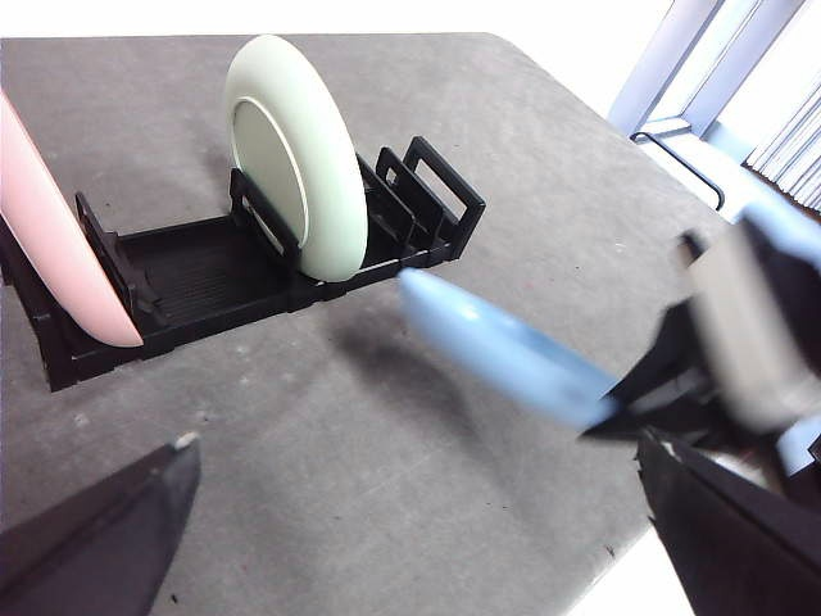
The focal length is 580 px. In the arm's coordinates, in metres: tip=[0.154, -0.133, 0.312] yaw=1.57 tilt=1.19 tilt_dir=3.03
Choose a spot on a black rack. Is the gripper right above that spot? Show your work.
Black rack: pixel (193, 281)
Where the gripper would land: below the image
Offset right in the image ≈ -0.128 m
Offset up in the image ≈ 0.313 m
Image right, in the arm's axes = (cos(yaw), sin(yaw)) = (cos(1.57), sin(1.57)) = (0.001, 1.000)
Image up, in the arm's axes = (-sin(yaw), cos(yaw)) = (-1.000, 0.001)
Move = offset right × image right + offset up × image up = -0.128 × (0.001, 1.000) + 0.313 × (-1.000, 0.001) = (-0.313, -0.128) m
Target = tip + move = (0.154, -0.133) + (-0.313, -0.128) = (-0.159, -0.261) m
Length of the move = √((-0.313)² + (-0.128)²) = 0.338 m
Lined up (within 0.02 m)? 0.338 ≥ 0.02, so no
